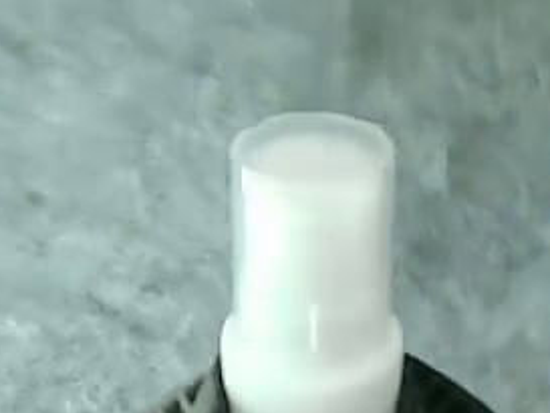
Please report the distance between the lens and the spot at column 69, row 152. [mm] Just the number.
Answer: 219
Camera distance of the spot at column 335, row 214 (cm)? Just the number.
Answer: 10.9
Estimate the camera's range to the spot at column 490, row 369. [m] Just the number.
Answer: 0.202
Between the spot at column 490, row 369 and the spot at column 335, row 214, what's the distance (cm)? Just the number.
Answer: 10.8
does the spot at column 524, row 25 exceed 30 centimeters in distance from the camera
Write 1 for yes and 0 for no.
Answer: 0
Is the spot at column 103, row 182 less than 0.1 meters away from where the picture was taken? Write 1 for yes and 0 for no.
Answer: 0
